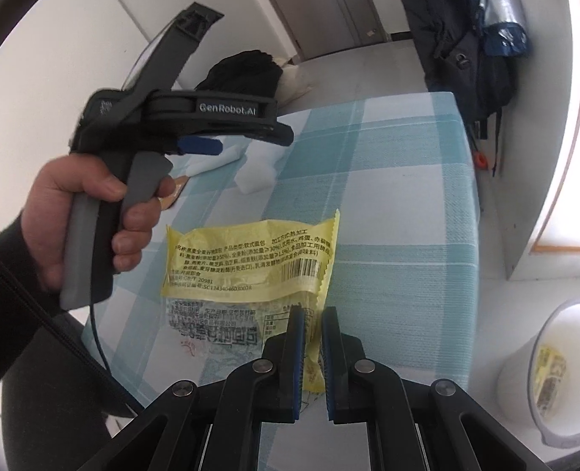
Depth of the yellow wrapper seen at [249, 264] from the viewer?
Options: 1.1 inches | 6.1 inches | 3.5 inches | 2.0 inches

6.1 inches

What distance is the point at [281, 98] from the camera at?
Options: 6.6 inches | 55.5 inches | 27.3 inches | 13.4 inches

55.5 inches

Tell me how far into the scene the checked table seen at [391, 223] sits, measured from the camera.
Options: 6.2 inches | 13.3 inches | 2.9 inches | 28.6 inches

6.2 inches

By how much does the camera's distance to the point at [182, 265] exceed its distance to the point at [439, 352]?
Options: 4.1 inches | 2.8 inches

2.8 inches

